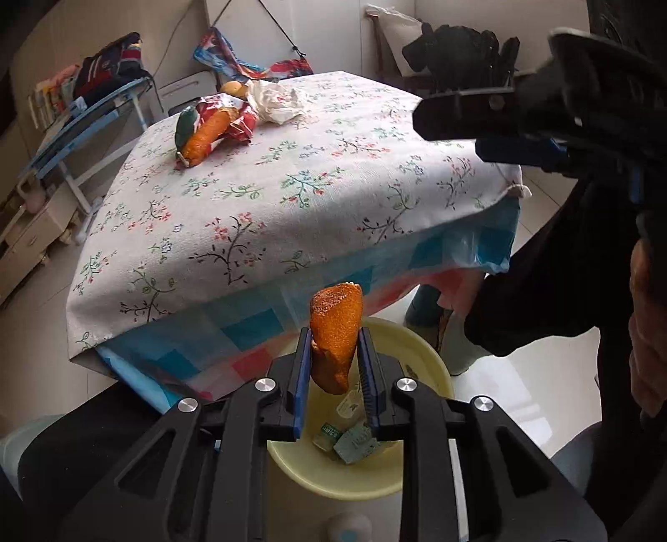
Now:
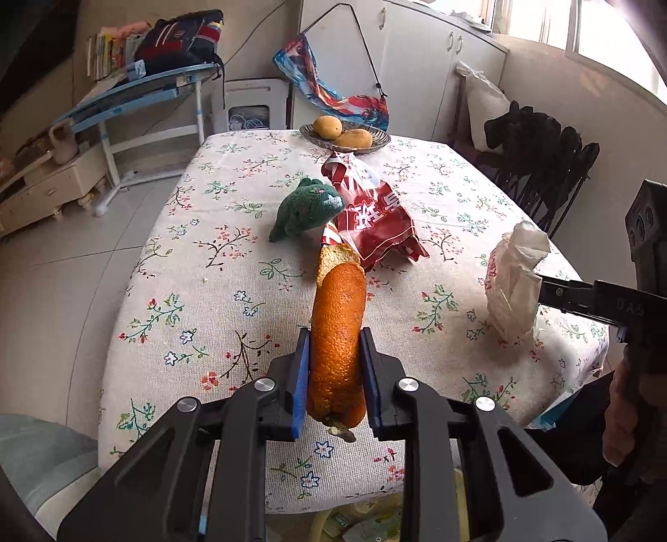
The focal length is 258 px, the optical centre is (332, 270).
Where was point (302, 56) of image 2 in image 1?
[217, 45]
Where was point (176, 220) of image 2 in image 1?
[124, 176]
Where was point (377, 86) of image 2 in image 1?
[294, 48]
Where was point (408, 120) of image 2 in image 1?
[333, 69]
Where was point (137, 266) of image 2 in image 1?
[101, 205]
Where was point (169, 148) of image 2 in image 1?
hidden
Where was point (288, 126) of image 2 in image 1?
hidden
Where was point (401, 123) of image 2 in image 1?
hidden
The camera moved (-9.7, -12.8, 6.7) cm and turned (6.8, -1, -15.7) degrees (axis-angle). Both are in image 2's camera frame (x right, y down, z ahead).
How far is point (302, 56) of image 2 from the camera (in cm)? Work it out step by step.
In image 1: (217, 45)
Lens distortion: too large to triangulate
Depth by eye ~ 81.2 cm
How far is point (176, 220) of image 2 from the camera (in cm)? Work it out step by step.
In image 1: (124, 176)
Lens distortion: too large to triangulate
Depth by eye ~ 21.4 cm
